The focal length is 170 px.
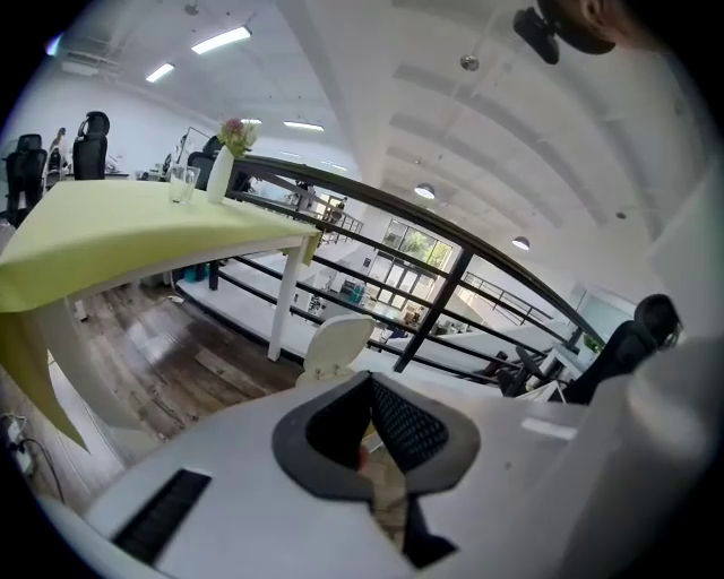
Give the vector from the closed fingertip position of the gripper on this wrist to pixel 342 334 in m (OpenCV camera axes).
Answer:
(-0.062, 0.067, 0.318)

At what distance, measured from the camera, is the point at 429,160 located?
13.149 feet

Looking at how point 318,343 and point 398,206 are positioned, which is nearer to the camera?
point 318,343

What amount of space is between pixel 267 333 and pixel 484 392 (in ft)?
5.203

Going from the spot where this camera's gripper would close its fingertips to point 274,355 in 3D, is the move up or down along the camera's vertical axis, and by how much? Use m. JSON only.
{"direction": "down", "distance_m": 0.327}

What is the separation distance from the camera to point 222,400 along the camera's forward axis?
1.764 feet

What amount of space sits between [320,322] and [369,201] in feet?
2.322

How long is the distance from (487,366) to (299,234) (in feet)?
11.917

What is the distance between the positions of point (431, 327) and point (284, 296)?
2.535 ft

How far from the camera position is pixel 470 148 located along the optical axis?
2.908 metres

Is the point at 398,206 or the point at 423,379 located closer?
the point at 398,206

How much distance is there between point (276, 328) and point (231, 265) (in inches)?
48.10

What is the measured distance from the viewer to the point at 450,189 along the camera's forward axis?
4838 mm

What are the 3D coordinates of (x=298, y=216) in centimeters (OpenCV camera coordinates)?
(-32.7, -35.7, 79.0)

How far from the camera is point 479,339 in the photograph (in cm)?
243.6

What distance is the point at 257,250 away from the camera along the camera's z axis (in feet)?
1.283

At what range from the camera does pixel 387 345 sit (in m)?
0.986

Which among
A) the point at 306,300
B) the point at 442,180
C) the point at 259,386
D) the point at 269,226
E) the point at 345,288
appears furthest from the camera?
the point at 345,288

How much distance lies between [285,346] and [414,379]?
0.823 meters

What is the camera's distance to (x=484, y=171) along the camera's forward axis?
3311mm

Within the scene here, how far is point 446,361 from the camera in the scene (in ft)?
8.370

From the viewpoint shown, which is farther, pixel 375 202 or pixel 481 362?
pixel 481 362

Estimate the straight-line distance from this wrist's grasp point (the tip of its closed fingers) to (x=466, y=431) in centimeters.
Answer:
7.1

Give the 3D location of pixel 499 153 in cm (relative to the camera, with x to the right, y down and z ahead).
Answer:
(297.1, -293.7, 252.8)

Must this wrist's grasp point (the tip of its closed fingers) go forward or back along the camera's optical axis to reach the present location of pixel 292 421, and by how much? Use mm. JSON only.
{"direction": "back", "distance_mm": 57}

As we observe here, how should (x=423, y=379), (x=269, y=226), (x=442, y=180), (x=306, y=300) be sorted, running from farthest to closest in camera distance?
(x=442, y=180) → (x=306, y=300) → (x=423, y=379) → (x=269, y=226)

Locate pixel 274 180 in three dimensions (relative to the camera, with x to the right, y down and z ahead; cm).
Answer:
(-81.7, -98.8, 131.4)
